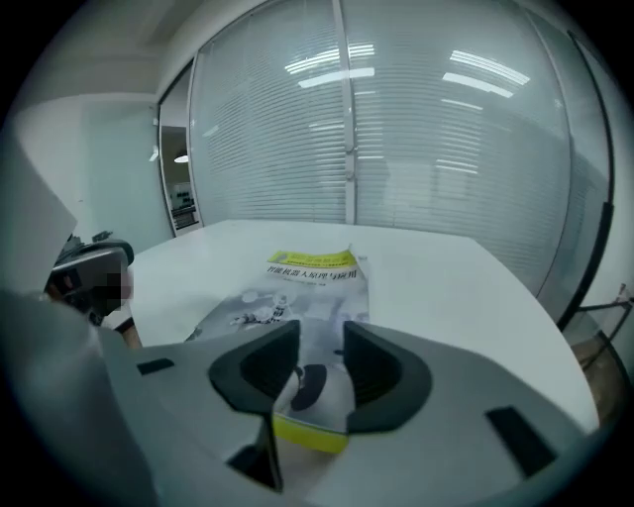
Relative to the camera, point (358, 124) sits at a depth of 429 millimeters.
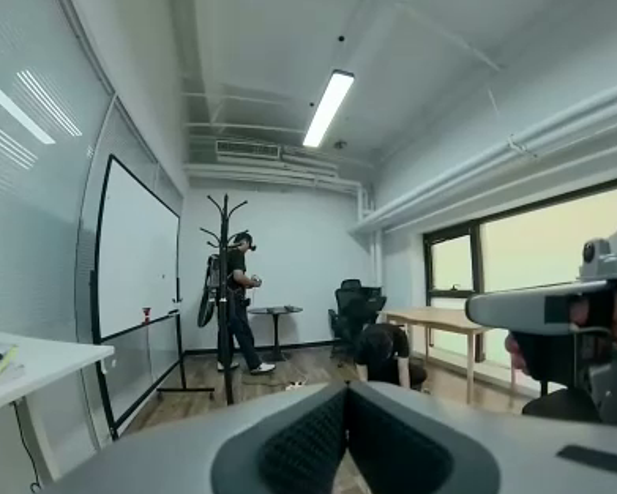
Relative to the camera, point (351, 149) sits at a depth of 3602 millimeters.
